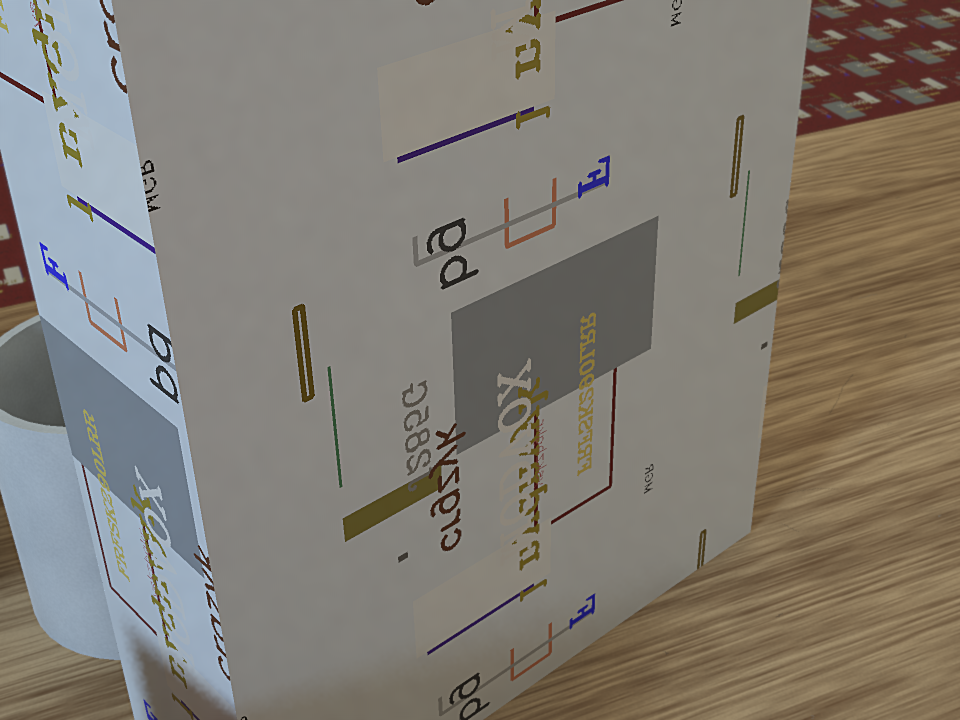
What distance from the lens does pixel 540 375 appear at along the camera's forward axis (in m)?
0.30

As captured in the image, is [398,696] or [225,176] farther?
[398,696]

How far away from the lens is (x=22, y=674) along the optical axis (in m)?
0.36

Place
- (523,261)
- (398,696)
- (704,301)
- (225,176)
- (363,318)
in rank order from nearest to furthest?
(225,176), (363,318), (523,261), (398,696), (704,301)

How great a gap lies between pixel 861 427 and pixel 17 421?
10.74 inches

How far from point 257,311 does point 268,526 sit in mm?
48

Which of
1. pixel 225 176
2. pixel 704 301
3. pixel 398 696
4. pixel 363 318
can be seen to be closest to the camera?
pixel 225 176

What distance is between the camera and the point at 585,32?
0.27 metres

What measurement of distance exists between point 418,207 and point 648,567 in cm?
15.7

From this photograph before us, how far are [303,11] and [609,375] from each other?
5.25 inches

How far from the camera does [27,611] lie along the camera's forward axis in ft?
1.26

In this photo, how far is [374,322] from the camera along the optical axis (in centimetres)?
26.1

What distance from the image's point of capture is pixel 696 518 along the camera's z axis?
380mm

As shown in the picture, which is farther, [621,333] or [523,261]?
[621,333]

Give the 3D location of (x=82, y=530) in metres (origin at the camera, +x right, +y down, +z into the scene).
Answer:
(-0.102, 0.044, 0.343)

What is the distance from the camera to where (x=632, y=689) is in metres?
0.35

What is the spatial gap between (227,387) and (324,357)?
2.2 cm

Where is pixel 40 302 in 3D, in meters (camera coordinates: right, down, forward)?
(-0.091, -0.012, 0.274)

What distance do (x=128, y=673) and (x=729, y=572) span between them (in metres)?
0.17

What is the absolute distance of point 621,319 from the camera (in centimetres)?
31.6

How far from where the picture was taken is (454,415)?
0.29 m

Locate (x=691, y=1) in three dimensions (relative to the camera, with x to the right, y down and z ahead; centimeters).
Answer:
(4.6, -7.7, 28.7)

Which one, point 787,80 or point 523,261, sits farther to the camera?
point 787,80
